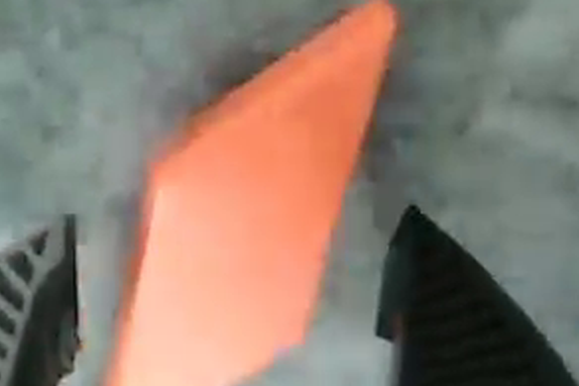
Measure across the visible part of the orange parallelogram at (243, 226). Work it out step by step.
Physical size ≈ 2.5 cm
Endpoints: (141, 196), (327, 252)
Size in the image = √((327 - 141)² + (252 - 196)²) = 194 px
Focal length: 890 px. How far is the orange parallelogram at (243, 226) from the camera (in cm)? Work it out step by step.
Depth = focal length · physical size / size in the image = 890 · 2.5 / 194 = 11.5 cm
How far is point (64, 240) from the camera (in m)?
0.116
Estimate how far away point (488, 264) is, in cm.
12.7
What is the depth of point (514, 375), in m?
0.093
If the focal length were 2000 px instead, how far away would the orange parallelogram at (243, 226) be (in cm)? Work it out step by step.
Depth = focal length · physical size / size in the image = 2000 · 2.5 / 194 = 25.8 cm
